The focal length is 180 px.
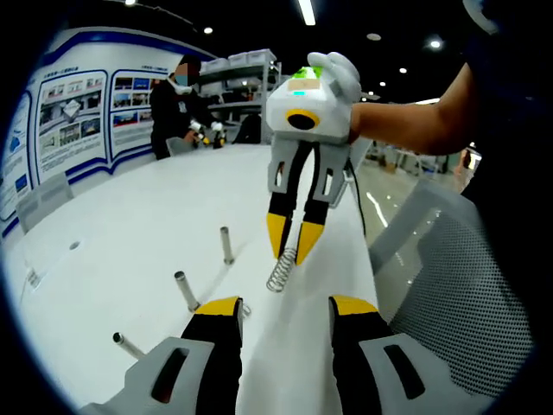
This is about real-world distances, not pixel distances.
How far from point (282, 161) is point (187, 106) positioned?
150.4cm

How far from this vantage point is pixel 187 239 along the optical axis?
29.8cm

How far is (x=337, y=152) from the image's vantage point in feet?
0.548

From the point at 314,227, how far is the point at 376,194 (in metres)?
3.296

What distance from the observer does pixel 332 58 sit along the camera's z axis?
0.343ft

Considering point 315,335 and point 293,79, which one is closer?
point 293,79

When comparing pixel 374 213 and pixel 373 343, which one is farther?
pixel 374 213

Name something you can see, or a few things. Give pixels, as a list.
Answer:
- spring (279,271)

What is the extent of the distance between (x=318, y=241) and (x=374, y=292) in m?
0.137

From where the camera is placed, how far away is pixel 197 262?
0.250m

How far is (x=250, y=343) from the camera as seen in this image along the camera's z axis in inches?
5.88

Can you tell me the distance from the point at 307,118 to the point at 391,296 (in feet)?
0.887

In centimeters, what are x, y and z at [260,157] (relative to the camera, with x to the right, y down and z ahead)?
(-12.6, -31.2, 101.6)

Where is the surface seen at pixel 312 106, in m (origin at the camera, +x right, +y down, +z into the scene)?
(0.022, -0.077, 0.117)

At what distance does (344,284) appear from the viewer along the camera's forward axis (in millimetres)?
230

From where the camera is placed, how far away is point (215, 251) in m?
0.277

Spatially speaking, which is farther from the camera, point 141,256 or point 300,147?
point 141,256

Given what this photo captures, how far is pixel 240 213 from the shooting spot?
1.307 feet
